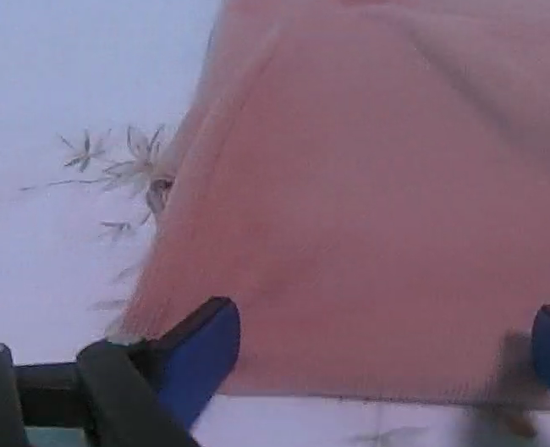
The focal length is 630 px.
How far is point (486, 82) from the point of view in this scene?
7.67 inches

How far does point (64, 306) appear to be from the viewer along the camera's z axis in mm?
147

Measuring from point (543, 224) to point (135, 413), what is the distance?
12.7cm

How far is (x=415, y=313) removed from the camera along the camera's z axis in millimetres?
152

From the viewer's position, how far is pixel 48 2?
0.258 m

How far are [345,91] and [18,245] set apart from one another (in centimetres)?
10.6

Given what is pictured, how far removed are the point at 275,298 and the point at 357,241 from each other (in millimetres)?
26

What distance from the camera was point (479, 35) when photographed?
0.218 m

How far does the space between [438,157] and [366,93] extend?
3.1 cm

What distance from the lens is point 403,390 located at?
14.4cm

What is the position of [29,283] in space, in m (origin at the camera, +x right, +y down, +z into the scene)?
(-0.062, 0.016, 0.150)

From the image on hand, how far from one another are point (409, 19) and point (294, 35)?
45 millimetres

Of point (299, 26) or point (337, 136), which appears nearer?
point (337, 136)

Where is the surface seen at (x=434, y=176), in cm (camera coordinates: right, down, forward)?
(4.5, -1.3, 17.4)

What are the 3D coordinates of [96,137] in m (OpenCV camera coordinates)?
(-0.057, -0.026, 0.193)

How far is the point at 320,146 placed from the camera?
0.582ft

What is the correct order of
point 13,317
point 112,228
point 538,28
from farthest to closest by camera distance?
1. point 538,28
2. point 112,228
3. point 13,317

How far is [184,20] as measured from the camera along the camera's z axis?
0.823ft

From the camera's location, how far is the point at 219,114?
7.09 inches

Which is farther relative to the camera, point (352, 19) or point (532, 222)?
point (352, 19)

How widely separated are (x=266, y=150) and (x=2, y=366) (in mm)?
101

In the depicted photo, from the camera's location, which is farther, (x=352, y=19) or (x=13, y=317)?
(x=352, y=19)

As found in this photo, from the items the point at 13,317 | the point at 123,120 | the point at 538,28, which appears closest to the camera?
the point at 13,317
